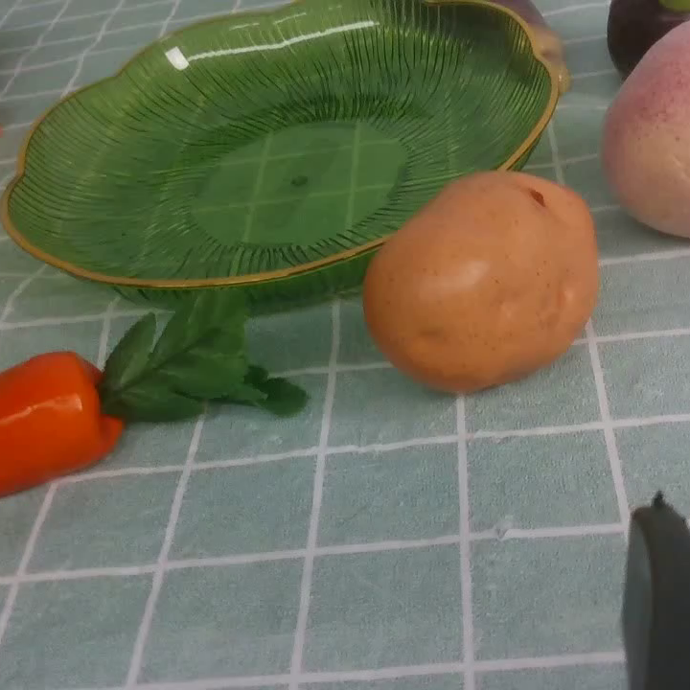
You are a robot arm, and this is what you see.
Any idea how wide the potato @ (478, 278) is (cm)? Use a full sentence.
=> The width of the potato @ (478, 278) is 8.6cm.
